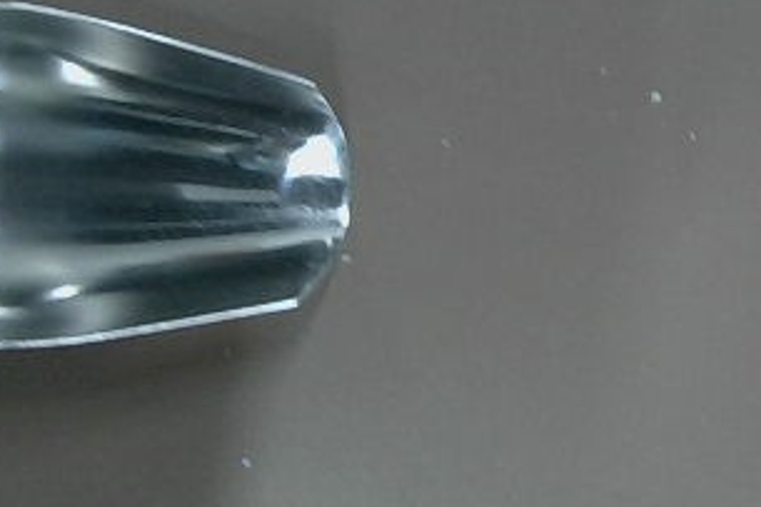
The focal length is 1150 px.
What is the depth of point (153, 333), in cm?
37.1
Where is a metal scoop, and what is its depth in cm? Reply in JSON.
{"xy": [91, 176], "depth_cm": 35.4}
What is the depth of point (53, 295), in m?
0.348
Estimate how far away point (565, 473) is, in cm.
37.7
